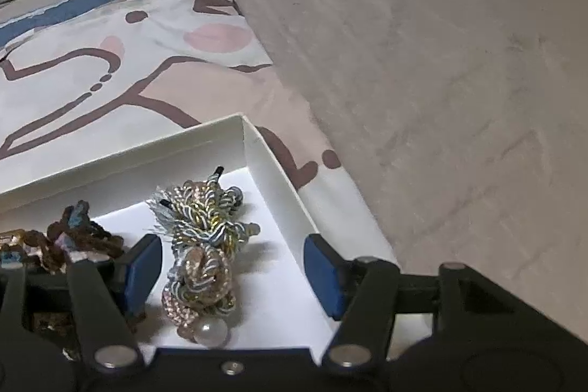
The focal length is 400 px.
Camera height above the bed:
250 mm
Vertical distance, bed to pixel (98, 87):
25 mm
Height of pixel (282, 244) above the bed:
24 mm
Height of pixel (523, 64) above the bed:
0 mm
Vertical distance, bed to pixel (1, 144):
27 mm
